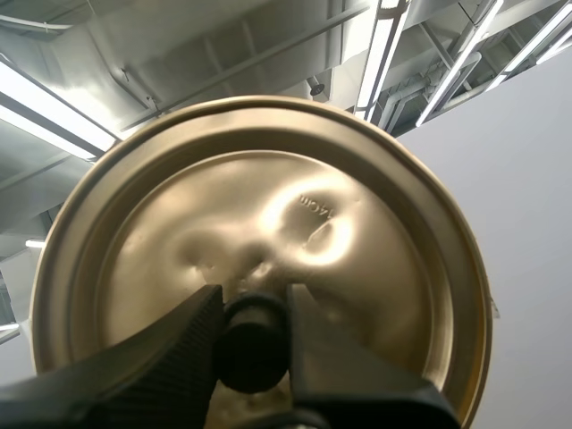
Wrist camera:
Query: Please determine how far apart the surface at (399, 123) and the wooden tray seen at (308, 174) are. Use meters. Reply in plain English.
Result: I can't see the wooden tray here.
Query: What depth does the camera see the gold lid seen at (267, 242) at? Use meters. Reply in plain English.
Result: The camera is 0.14m from the gold lid seen at (267, 242).
